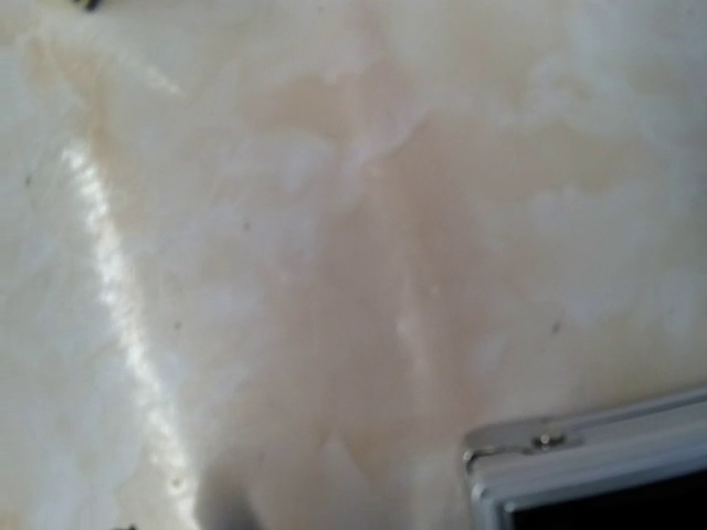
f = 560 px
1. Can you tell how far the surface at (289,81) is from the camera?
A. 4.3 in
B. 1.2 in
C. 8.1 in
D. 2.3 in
A.
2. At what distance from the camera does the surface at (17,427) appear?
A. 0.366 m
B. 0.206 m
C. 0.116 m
C.
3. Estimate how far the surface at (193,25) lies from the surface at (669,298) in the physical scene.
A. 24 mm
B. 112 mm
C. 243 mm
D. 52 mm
B.
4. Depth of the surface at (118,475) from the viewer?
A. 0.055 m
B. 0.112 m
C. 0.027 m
B.
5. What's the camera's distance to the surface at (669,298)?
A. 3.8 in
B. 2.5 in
A.
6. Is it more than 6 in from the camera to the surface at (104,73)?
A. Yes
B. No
B.
